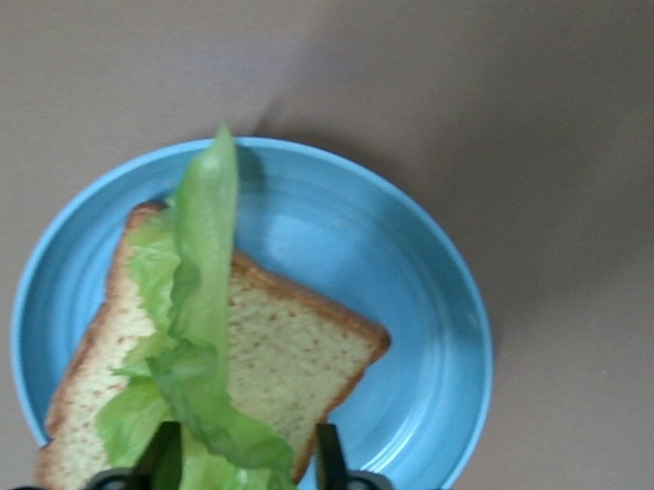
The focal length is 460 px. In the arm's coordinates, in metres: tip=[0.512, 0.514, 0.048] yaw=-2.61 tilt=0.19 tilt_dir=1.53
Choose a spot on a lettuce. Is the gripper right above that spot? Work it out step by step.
Lettuce: pixel (236, 458)
Where the gripper would land: (250, 449)
Offset right in the image ≈ 0.000 m
Offset up in the image ≈ 0.013 m
Image right, in the arm's axes = (cos(yaw), sin(yaw)) = (cos(-2.61), sin(-2.61)) = (-0.862, -0.507)
Image up, in the arm's axes = (-sin(yaw), cos(yaw)) = (0.507, -0.862)
Move = offset right × image right + offset up × image up = 0.000 × (-0.862, -0.507) + 0.013 × (0.507, -0.862) = (0.007, -0.011) m
New position = tip + move = (0.512, 0.514) + (0.007, -0.011) = (0.519, 0.503) m
Distance to move = √(0.007² + (-0.011)²) = 0.013 m
Lined up (within 0.02 m)? 0.013 < 0.02, so yes
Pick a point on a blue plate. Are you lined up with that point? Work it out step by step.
Blue plate: pixel (323, 223)
Where the gripper would land: (250, 449)
Offset right in the image ≈ 0.025 m
Offset up in the image ≈ 0.074 m
Image right, in the arm's axes = (cos(yaw), sin(yaw)) = (cos(-2.61), sin(-2.61)) = (-0.862, -0.507)
Image up, in the arm's axes = (-sin(yaw), cos(yaw)) = (0.507, -0.862)
Move = offset right × image right + offset up × image up = 0.025 × (-0.862, -0.507) + 0.074 × (0.507, -0.862) = (0.016, -0.076) m
New position = tip + move = (0.512, 0.514) + (0.016, -0.076) = (0.528, 0.438) m
Distance to move = √(0.016² + (-0.076)²) = 0.078 m
Lined up (within 0.02 m)? 0.078 ≥ 0.02, so no
